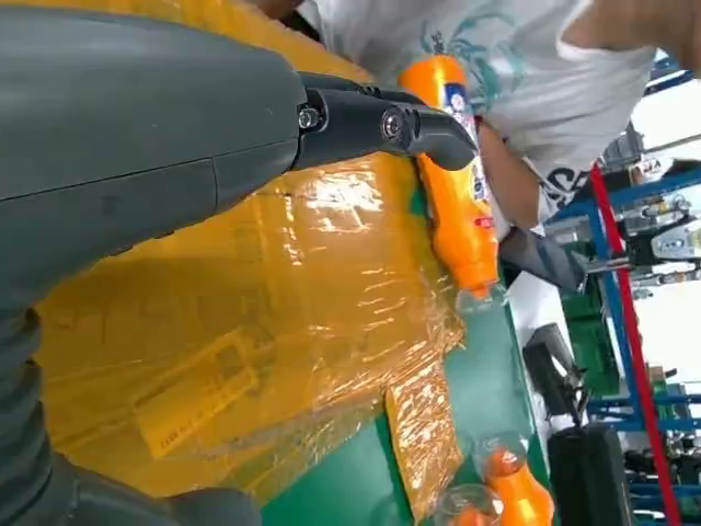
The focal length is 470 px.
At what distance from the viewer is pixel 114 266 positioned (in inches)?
8.53

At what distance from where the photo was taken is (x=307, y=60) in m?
0.39

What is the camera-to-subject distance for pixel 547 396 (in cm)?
80.2

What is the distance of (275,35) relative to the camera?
35.3cm

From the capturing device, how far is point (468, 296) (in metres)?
0.53

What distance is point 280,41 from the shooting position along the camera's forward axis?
35.7 cm

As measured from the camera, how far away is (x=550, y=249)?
2.676ft
